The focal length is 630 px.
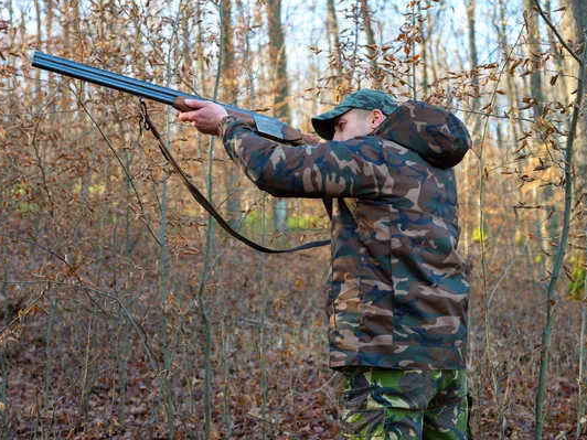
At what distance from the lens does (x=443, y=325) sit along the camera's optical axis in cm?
253

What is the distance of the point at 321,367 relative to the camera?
6528mm

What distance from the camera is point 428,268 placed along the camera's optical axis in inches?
99.6

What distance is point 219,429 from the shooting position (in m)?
5.19

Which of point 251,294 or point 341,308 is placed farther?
point 251,294

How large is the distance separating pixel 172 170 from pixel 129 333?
12.6ft

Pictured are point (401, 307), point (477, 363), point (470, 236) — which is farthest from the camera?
point (470, 236)

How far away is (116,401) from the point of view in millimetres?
5859

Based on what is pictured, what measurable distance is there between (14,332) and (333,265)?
6.57ft

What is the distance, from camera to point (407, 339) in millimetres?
2461

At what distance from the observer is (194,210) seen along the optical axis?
8.92m

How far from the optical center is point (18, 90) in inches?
251

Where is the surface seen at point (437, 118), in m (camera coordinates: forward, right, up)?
(2.62, 0.59, 0.42)

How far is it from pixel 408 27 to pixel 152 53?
175 centimetres

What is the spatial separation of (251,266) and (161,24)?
634cm

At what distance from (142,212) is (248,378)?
3.25 meters

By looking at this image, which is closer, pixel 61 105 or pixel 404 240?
pixel 404 240

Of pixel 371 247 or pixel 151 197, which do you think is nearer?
pixel 371 247

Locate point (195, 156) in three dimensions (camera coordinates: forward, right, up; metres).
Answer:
(4.34, -0.67, 0.44)

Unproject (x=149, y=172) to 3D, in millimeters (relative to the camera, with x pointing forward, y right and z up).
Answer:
(3807, -868, 286)

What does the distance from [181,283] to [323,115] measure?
6291 millimetres

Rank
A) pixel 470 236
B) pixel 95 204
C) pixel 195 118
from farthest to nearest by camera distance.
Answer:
pixel 470 236
pixel 95 204
pixel 195 118

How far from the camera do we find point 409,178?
257 centimetres
